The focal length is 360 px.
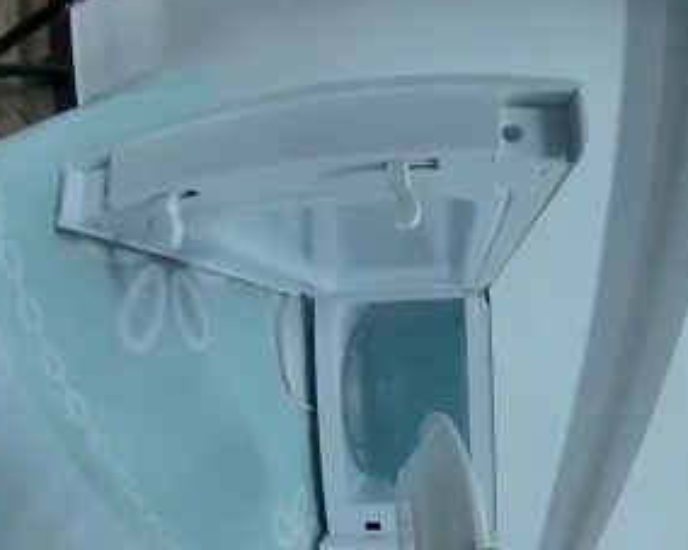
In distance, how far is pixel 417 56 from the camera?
72.2 centimetres

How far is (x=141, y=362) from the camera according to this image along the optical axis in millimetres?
249

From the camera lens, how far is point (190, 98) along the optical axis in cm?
32.5

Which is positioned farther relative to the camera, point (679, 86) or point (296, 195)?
point (679, 86)

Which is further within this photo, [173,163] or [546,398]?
[546,398]

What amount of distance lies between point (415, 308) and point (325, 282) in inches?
5.38

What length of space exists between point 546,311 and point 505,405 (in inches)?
12.31

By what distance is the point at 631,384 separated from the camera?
0.772m

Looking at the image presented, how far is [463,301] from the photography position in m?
0.478

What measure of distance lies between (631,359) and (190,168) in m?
1.073

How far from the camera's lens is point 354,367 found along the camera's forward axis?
0.523 metres

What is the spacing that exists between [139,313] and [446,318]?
368 mm

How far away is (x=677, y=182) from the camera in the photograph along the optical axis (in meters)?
0.618

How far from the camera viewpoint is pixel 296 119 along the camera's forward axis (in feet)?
0.512

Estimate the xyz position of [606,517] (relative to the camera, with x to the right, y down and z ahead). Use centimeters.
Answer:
(83.6, 78.9, 81.0)

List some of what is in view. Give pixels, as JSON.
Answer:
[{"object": "plate", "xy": [442, 476]}]

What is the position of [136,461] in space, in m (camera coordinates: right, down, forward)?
(-0.144, 0.111, 0.223)

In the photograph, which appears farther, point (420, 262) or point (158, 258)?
point (420, 262)
